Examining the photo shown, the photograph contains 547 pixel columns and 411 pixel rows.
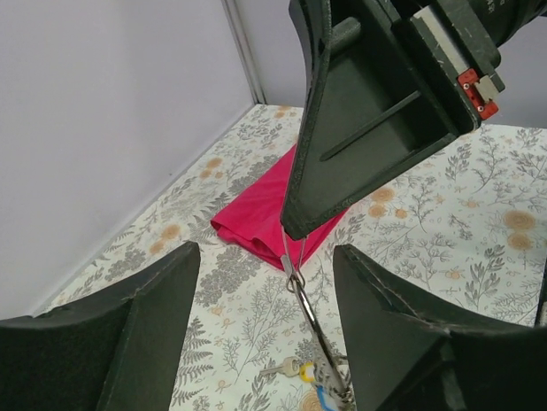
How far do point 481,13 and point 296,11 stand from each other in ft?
0.263

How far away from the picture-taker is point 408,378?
7.1 cm

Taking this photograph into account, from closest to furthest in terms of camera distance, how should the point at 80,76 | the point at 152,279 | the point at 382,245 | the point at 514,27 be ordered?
the point at 152,279 < the point at 514,27 < the point at 382,245 < the point at 80,76

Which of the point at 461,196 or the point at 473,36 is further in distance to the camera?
the point at 461,196

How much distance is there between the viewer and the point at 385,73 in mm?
147

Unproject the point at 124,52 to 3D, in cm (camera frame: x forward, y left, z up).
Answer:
(67.5, 29.4, 30.1)

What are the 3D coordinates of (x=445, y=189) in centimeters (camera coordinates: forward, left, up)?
(57.5, -28.9, 2.6)

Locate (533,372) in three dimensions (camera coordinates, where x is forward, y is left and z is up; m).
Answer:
(0.042, -0.032, -0.021)

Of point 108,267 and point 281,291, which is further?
point 108,267

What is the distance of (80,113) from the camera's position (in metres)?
0.635

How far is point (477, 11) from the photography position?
0.138 meters

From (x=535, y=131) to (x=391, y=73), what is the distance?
64.0cm

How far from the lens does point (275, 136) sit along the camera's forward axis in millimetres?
832

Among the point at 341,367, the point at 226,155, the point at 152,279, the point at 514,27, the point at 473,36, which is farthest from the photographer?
the point at 226,155

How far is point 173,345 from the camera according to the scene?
0.111m

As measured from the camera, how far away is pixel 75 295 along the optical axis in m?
0.629

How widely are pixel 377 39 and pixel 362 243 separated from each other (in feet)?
1.420

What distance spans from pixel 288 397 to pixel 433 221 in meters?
0.334

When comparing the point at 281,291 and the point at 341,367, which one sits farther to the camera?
the point at 281,291

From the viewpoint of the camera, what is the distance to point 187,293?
0.126 m

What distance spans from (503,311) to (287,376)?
277 mm

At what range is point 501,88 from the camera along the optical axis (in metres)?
0.128

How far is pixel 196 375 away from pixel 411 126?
44.0 centimetres
